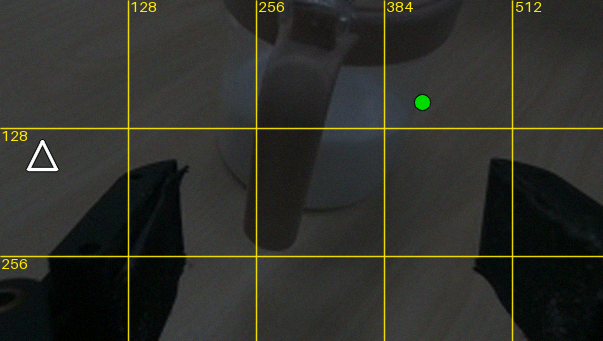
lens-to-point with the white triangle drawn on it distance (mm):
204
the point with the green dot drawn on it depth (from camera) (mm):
260
